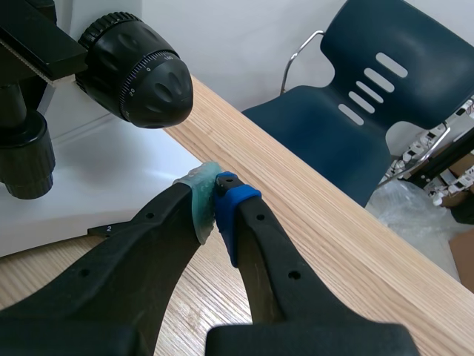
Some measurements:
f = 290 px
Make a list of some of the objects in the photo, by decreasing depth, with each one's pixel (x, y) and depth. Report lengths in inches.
1. cardboard box: [455, 200], 61.8 in
2. clear plastic bag: [404, 208], 58.1 in
3. dark blue chair: [392, 62], 34.9 in
4. white microscope: [88, 89], 6.5 in

